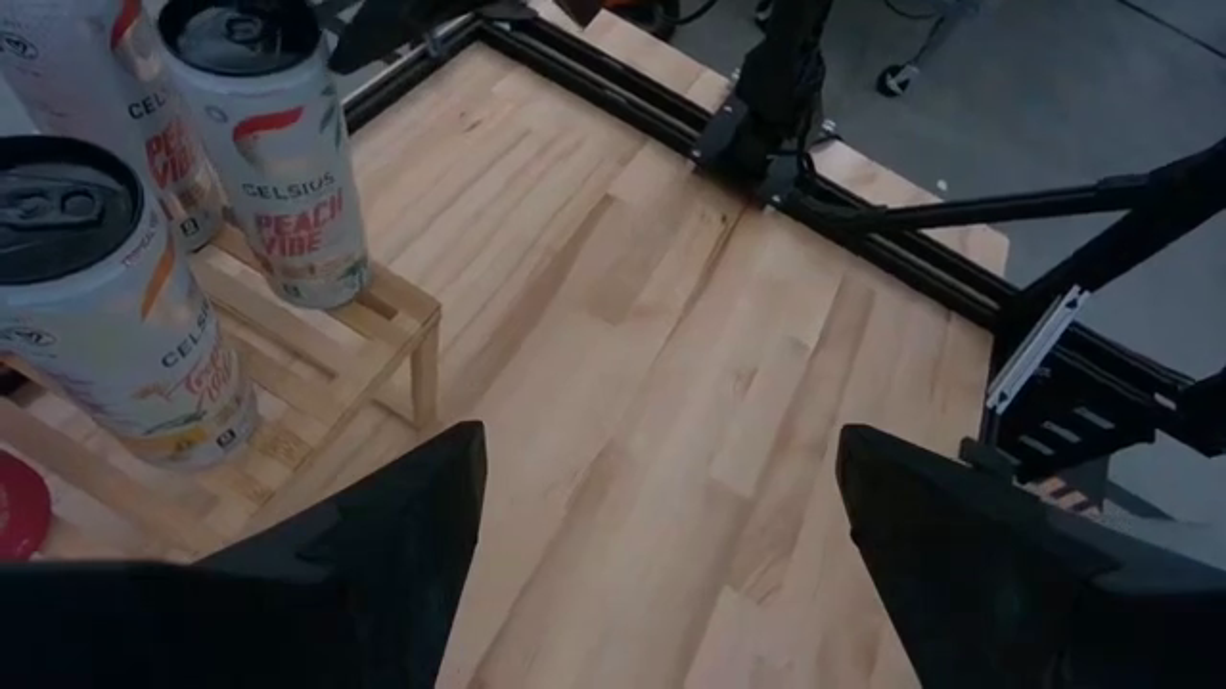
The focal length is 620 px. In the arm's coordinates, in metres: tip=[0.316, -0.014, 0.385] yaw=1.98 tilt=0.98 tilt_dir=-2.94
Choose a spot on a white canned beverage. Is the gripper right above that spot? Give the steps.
White canned beverage: at (108, 316)
Where the gripper would land: below the image
Error right in the image ≈ -0.145 m
Error up in the image ≈ 0.066 m
Image right, in the arm's axes = (cos(yaw), sin(yaw)) = (cos(1.98), sin(1.98)) = (-0.398, 0.917)
Image up, in the arm's axes = (-sin(yaw), cos(yaw)) = (-0.917, -0.398)
Move = error right · image right + error up · image up = -0.145 · (-0.398, 0.917) + 0.066 · (-0.917, -0.398) = (-0.003, -0.159) m
Goal = tip + move = (0.316, -0.014) + (-0.003, -0.159) = (0.313, -0.173) m
Length of the move = √((-0.003)² + (-0.159)²) = 0.159 m
Lined up (within 0.02 m)? 0.159 ≥ 0.02, so no
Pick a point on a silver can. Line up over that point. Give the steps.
Silver can: at (83, 66)
Where the gripper would land: below the image
Error right in the image ≈ -0.200 m
Error up in the image ≈ 0.179 m
Image right, in the arm's axes = (cos(yaw), sin(yaw)) = (cos(1.98), sin(1.98)) = (-0.398, 0.917)
Image up, in the arm's axes = (-sin(yaw), cos(yaw)) = (-0.917, -0.398)
Move = error right · image right + error up · image up = -0.200 · (-0.398, 0.917) + 0.179 · (-0.917, -0.398) = (-0.085, -0.255) m
Goal = tip + move = (0.316, -0.014) + (-0.085, -0.255) = (0.231, -0.269) m
Length of the move = √((-0.085)² + (-0.255)²) = 0.269 m
Lined up already (within 0.02 m)? 0.269 ≥ 0.02, so no
